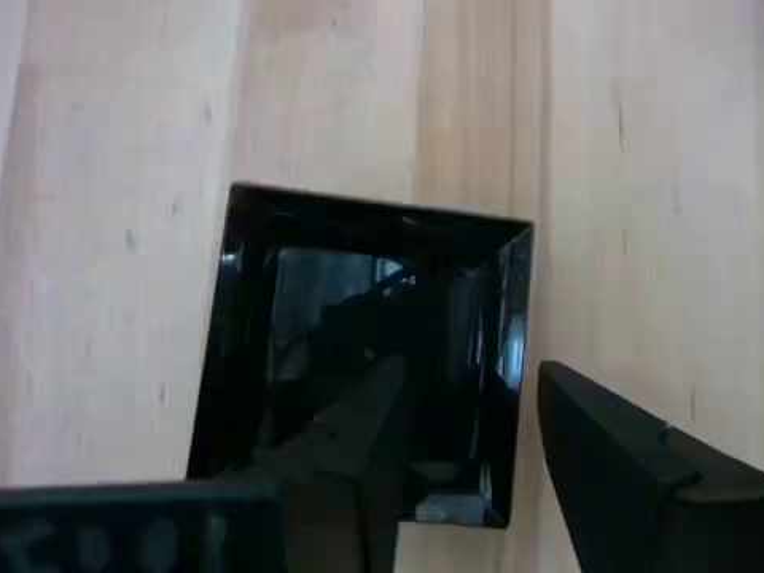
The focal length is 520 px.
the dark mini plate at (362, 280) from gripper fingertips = 3.3 centimeters
